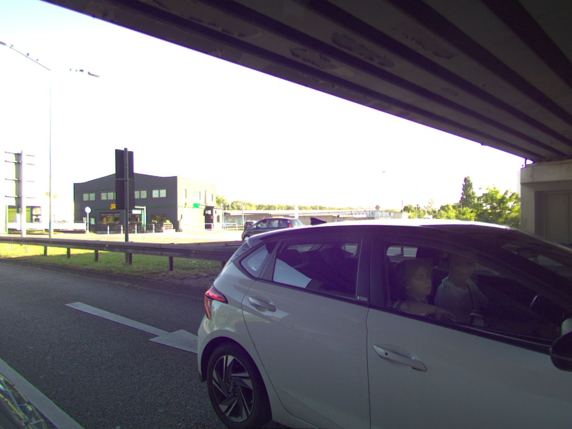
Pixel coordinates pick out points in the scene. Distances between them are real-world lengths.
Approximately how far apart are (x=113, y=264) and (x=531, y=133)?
1682 centimetres

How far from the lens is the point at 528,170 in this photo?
21.2 meters

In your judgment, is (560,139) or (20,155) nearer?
(560,139)

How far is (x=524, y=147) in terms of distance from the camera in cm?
1784

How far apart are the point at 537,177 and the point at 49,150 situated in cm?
2760

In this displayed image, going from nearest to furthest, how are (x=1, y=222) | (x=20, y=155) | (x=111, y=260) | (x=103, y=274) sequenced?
(x=103, y=274) → (x=111, y=260) → (x=20, y=155) → (x=1, y=222)

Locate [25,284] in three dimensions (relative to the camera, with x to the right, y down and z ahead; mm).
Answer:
(-6361, 1652, 8792)

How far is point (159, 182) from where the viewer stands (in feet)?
160

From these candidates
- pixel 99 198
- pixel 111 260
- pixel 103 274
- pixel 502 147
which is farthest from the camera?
pixel 99 198

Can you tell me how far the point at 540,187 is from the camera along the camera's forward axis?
2074cm

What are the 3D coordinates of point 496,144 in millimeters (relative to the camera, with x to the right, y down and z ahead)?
(10147, -3305, 17087)

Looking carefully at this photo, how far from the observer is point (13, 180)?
822 inches

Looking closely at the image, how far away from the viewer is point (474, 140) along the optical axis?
53.3ft

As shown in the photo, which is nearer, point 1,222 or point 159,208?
point 1,222

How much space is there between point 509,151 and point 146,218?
43759 millimetres

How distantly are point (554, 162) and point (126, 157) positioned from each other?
22621 mm

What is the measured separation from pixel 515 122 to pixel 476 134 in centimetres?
183

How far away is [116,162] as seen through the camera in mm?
10992

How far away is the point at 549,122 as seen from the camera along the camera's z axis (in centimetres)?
1343

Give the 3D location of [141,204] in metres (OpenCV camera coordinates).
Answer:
(-20.05, -1.36, 49.70)

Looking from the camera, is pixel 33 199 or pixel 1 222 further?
pixel 1 222

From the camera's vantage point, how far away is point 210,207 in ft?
180

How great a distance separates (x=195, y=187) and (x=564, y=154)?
43255 mm
